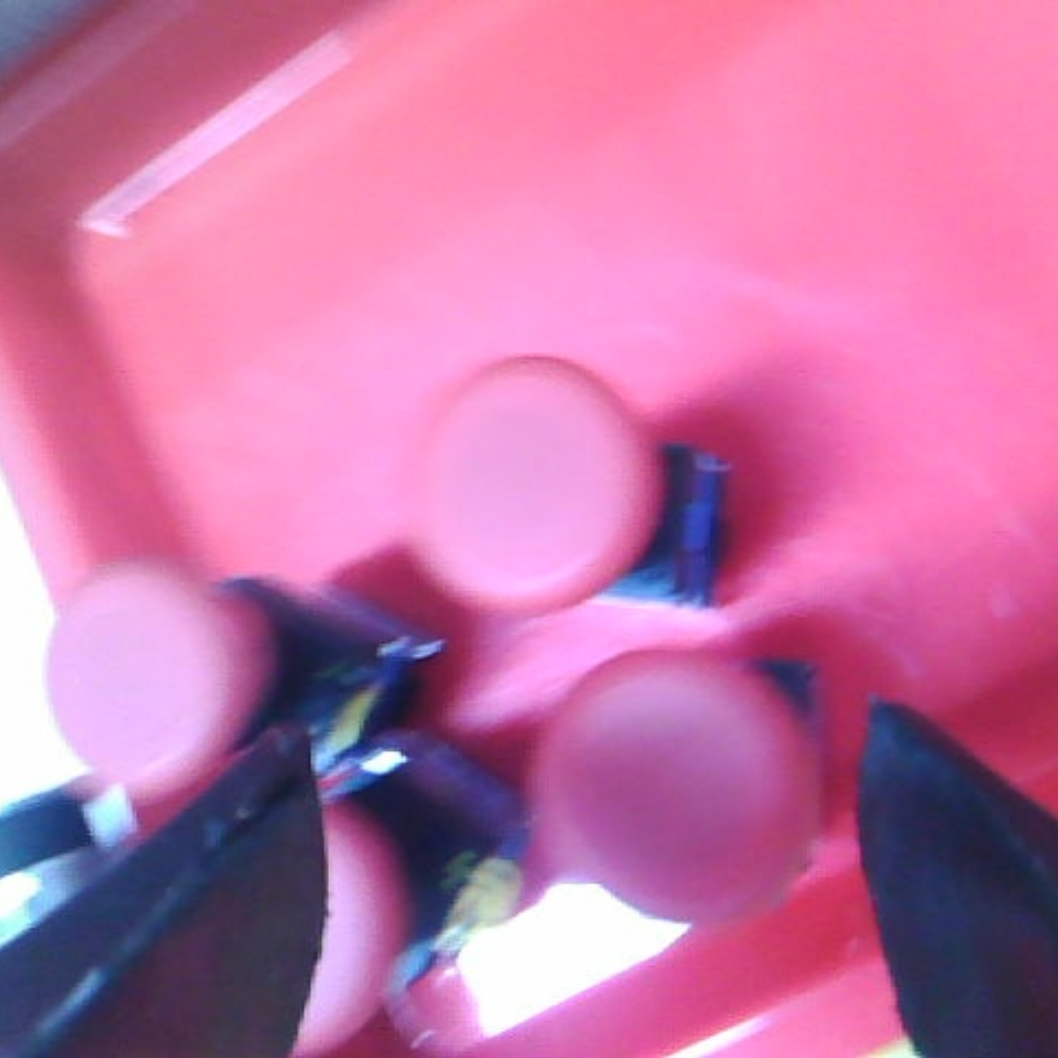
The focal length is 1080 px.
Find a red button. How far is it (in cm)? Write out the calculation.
Location: (538, 479)
Edges: (442, 580), (620, 403)
Size in pixels = √((620 − 442)² + (580 − 403)²) = 251 px
Physical size ≈ 3.6 cm
Distance from the camera = focal length × physical size ÷ size in pixels = 1080 × 3.6 ÷ 251 = 15.5 cm
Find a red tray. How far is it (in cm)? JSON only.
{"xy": [946, 258], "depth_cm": 21.8}
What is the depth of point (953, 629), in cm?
20.9
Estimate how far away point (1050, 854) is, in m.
0.082
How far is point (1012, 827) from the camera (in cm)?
8.6
